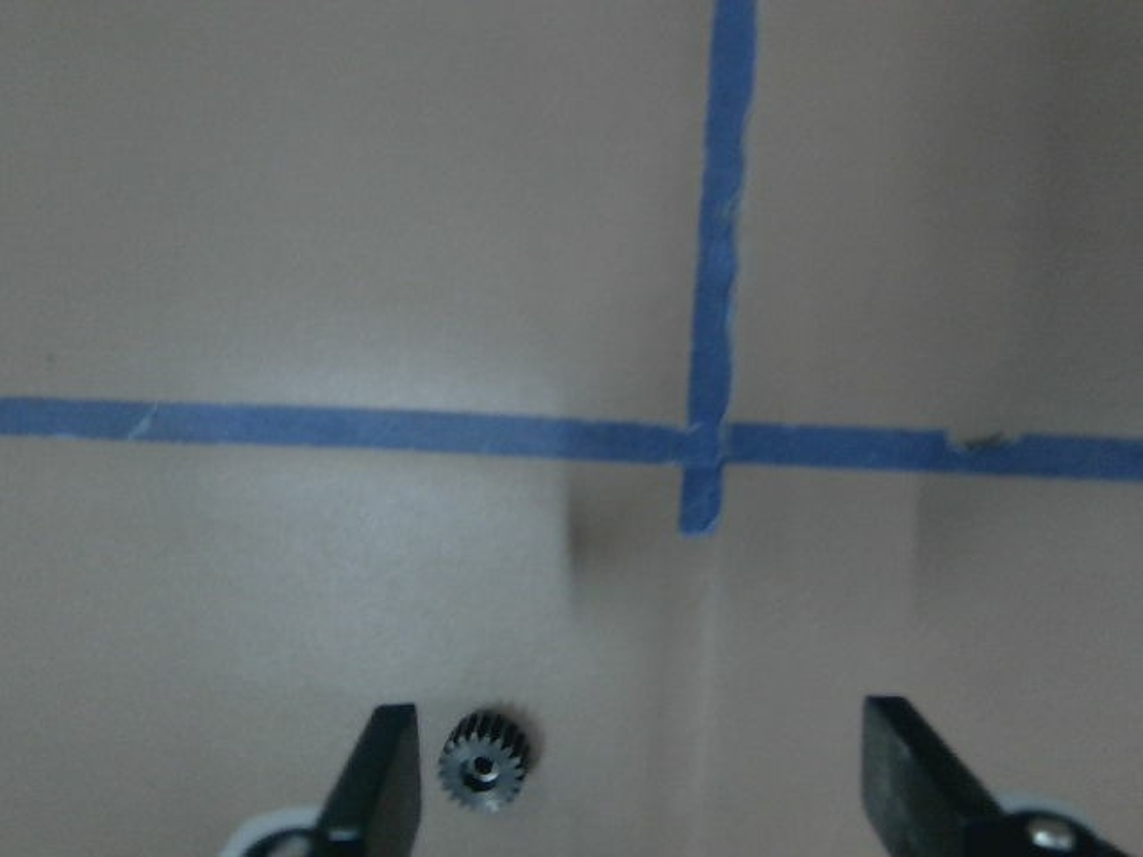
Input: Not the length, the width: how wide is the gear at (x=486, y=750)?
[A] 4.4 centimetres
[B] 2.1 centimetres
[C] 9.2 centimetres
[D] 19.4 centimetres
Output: [B] 2.1 centimetres
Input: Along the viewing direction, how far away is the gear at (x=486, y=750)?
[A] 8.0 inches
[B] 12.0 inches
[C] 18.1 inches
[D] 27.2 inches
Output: [A] 8.0 inches
